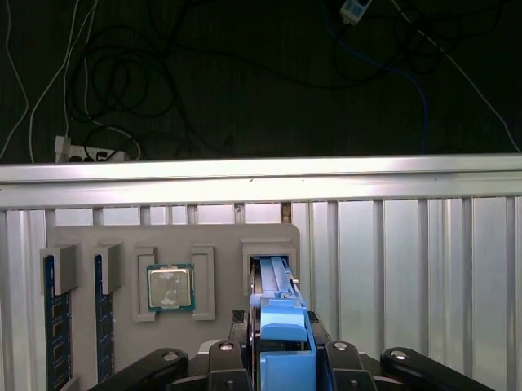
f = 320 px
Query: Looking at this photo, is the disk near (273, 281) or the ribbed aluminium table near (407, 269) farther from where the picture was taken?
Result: ribbed aluminium table
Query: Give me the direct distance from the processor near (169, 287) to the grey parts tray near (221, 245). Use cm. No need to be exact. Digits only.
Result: 5
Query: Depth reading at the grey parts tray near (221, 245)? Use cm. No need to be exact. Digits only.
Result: 27
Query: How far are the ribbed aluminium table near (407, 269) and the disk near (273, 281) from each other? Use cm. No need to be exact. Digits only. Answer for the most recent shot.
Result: 16
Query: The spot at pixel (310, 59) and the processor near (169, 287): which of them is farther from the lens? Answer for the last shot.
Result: spot at pixel (310, 59)
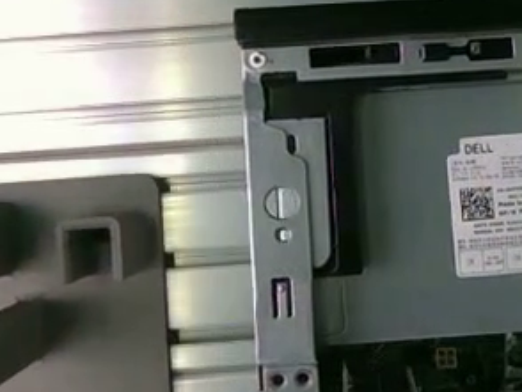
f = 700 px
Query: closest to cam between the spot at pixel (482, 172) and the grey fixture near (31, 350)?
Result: spot at pixel (482, 172)
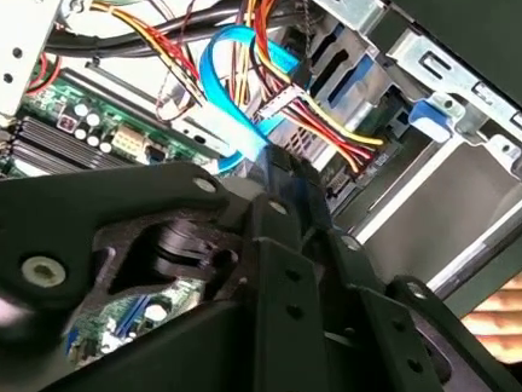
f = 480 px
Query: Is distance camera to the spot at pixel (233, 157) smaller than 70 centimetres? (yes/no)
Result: Yes.
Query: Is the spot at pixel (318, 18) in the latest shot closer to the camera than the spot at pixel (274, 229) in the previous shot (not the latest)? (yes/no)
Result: No.
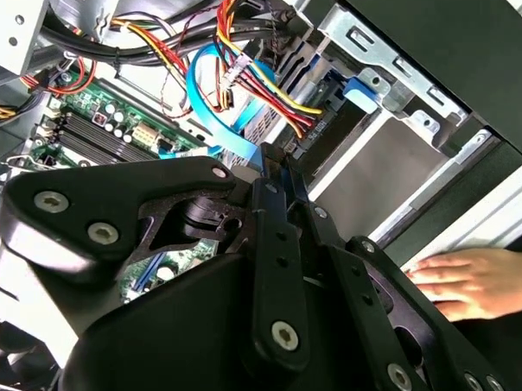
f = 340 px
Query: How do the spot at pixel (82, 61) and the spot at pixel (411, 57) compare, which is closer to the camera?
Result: spot at pixel (411, 57)
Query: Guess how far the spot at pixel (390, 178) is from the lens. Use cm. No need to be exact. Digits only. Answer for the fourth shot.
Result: 24
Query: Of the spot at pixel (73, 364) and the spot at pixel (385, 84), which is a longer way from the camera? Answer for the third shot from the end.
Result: spot at pixel (73, 364)
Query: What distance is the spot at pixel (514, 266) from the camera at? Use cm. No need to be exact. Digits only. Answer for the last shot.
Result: 41
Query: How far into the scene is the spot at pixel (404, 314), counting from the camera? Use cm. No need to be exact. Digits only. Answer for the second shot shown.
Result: 21
